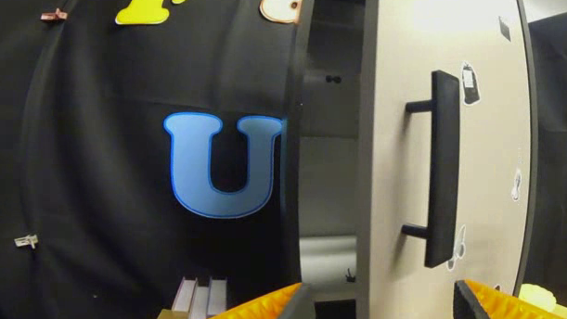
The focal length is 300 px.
Question: distance camera the spot at 205,236
[1] 46.9 cm
[2] 76.5 cm
Answer: 2

Question: Which object, the spot at 222,167 or the spot at 311,71, has more distance to the camera?
[1] the spot at 222,167
[2] the spot at 311,71
Answer: 1

Question: From where this photo was taken, how far away is the spot at 210,170?
[1] 76.3 cm
[2] 154.6 cm
Answer: 1

Question: hey which is further back, the spot at 313,118 or the spot at 547,60
[1] the spot at 313,118
[2] the spot at 547,60
Answer: 2

Question: Please report the distance between the lens and the spot at 277,254.
[1] 78.1 cm
[2] 42.9 cm
Answer: 1

Question: Let me check the distance from the spot at 277,254 to the spot at 311,71.
[1] 221.5 cm
[2] 109.2 cm
[3] 53.9 cm
Answer: 3

